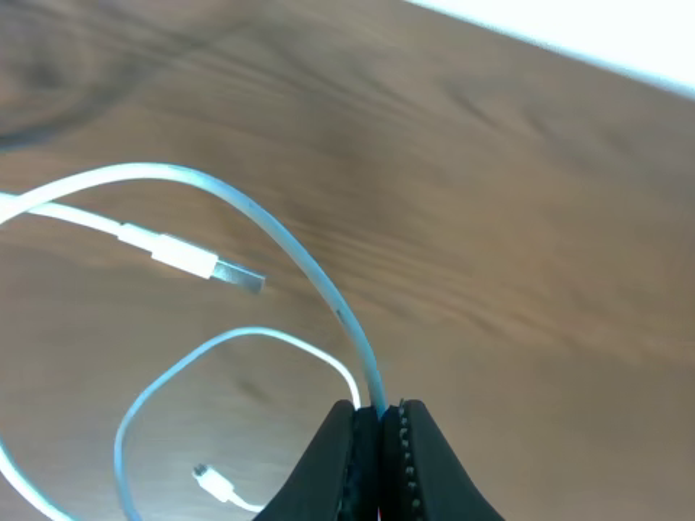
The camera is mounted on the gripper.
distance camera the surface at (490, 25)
0.521 meters

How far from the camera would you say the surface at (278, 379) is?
0.384 meters

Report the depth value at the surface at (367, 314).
0.411 meters

